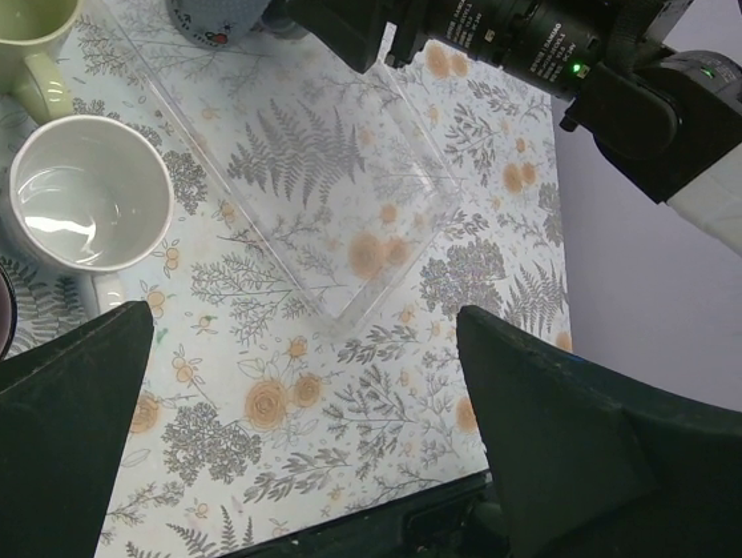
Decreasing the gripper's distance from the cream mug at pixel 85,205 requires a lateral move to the left.
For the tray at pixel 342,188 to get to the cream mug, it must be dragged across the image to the left.
